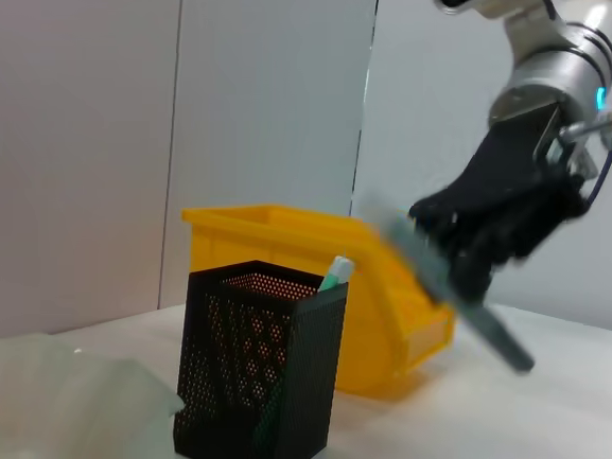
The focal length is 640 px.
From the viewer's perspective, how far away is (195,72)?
665mm

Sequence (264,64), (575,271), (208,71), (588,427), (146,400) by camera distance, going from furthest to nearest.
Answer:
(575,271), (264,64), (208,71), (588,427), (146,400)

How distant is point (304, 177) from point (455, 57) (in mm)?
276

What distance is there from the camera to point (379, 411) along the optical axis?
1.583ft

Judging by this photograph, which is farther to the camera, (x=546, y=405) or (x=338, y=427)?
(x=546, y=405)

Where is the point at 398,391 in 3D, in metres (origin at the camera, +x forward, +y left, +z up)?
(0.525, -0.075, -0.133)

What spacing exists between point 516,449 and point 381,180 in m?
0.583

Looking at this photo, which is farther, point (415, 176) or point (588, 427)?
point (415, 176)

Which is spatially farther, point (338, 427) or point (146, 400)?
point (338, 427)

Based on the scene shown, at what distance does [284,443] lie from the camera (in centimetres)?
36.2

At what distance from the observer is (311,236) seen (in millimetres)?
498

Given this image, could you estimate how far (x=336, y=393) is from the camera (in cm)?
50.7

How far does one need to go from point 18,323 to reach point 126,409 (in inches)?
9.34

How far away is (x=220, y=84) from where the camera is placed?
0.699 m

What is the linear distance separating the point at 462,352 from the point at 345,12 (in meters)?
0.497

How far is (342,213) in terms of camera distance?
3.228 feet

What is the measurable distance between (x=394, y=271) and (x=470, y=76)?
424 millimetres

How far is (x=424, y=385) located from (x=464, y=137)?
0.474m

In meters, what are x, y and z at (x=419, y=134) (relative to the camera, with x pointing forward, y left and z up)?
(0.952, -0.166, 0.140)

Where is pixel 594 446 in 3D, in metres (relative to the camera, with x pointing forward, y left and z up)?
(0.468, -0.208, -0.157)

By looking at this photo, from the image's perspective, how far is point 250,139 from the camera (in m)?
0.761

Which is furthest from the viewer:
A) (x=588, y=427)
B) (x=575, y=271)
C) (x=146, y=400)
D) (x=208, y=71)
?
(x=575, y=271)

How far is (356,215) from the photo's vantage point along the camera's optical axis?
3.294ft
